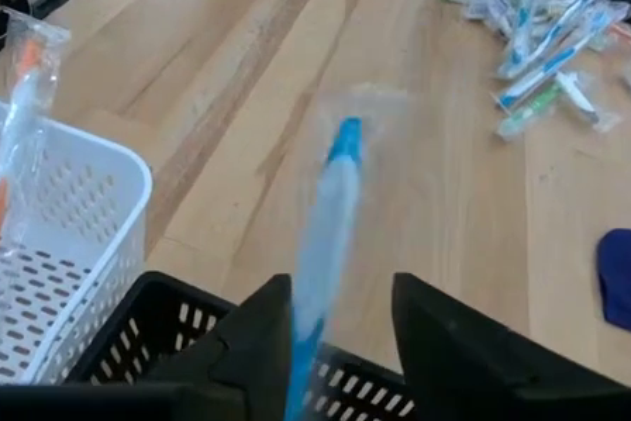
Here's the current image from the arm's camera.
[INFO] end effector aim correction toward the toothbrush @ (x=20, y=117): Left: 4.9 inches, then up: 1.1 inches
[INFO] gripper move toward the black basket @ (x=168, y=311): Left: 2.7 inches, then down: 2.3 inches, then forward: 3.2 inches
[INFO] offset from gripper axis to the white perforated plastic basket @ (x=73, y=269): Left: 5.2 inches, then down: 2.4 inches
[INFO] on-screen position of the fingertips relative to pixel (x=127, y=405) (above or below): Above
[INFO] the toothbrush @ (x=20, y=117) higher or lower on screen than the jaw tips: Higher
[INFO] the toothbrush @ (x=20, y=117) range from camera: 7.3 inches
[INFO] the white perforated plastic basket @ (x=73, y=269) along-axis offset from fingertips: 4.9 inches
